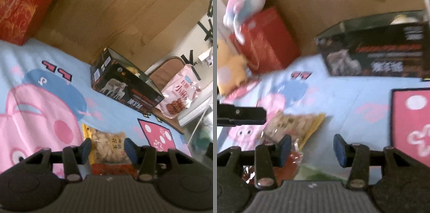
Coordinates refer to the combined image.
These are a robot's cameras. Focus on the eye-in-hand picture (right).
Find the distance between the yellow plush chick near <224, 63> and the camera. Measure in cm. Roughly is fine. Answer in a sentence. The yellow plush chick near <224, 63> is at a depth of 46 centimetres.
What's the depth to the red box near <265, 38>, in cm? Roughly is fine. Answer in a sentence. The range from the camera to the red box near <265, 38> is 41 centimetres.
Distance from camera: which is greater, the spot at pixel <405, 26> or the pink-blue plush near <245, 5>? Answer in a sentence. Ranking the spot at pixel <405, 26> and the pink-blue plush near <245, 5> by depth, the farther comes out as the pink-blue plush near <245, 5>.
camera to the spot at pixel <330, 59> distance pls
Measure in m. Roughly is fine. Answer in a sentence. The camera is separated from the spot at pixel <330, 59> by 0.28 metres.
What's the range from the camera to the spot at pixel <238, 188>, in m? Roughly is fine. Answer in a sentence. The spot at pixel <238, 188> lies at roughly 0.05 metres from the camera.
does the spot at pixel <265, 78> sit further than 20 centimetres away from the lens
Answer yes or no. Yes.
